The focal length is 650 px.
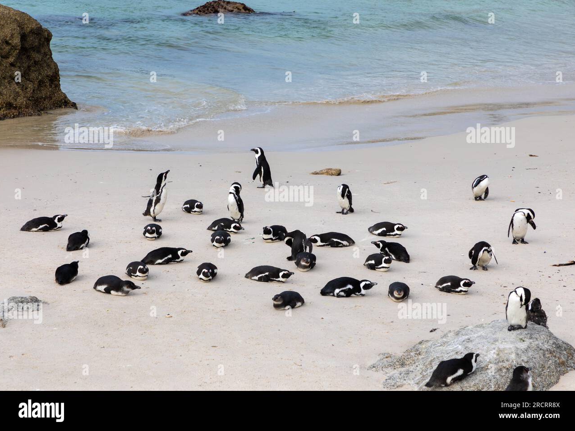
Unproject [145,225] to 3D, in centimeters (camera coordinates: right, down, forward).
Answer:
(-178, 12, 824)

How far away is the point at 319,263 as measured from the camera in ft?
23.1

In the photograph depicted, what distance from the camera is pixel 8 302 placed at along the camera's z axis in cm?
539

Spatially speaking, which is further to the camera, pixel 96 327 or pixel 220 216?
pixel 220 216

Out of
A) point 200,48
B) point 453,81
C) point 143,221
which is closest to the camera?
point 143,221

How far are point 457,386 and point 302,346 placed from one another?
132 cm

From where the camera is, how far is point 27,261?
22.5 ft

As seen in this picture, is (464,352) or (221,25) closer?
(464,352)

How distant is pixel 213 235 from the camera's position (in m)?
7.41

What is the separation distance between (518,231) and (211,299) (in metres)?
3.69

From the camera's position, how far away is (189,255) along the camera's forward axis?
725cm

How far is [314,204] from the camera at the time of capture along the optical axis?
9530 mm

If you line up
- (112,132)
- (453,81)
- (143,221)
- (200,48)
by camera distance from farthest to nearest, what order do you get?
1. (200,48)
2. (453,81)
3. (112,132)
4. (143,221)

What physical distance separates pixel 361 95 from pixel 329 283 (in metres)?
14.6

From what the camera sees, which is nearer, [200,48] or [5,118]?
[5,118]

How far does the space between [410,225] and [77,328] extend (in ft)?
15.0

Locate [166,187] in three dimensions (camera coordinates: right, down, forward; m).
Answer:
(-1.83, -0.42, 9.89)

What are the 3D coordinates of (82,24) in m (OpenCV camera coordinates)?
(-9.59, -8.95, 30.57)

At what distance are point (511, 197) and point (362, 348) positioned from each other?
17.8ft

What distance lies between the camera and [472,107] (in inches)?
707

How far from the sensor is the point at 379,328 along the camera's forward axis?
5.33 metres

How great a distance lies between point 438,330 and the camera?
523 cm

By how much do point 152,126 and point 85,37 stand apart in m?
14.4
